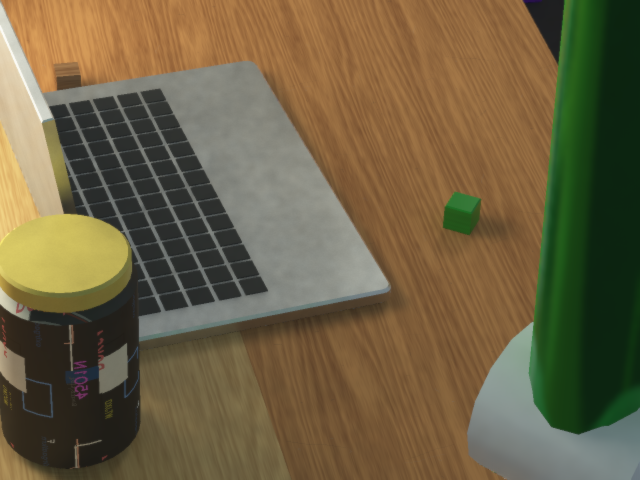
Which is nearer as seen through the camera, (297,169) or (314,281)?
(314,281)

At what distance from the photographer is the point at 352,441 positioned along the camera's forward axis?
131.2cm

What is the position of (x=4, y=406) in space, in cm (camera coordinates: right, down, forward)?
(-19.5, 10.3, 127.0)

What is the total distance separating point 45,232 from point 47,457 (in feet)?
0.464

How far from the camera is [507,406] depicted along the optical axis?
108.0 centimetres

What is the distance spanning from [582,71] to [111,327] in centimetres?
39.9

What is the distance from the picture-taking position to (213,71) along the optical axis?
5.338 feet

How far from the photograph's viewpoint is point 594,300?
1001mm

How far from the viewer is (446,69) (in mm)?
1667

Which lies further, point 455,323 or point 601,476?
point 455,323

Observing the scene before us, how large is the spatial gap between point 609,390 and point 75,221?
373 millimetres

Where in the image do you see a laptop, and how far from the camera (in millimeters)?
[192, 194], 1495 millimeters

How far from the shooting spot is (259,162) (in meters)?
1.530

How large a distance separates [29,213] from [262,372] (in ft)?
0.786

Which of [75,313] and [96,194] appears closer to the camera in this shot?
[75,313]

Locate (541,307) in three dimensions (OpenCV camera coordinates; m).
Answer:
(0.112, 0.034, 1.035)

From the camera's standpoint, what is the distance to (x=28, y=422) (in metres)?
1.255

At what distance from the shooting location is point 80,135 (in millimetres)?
1549
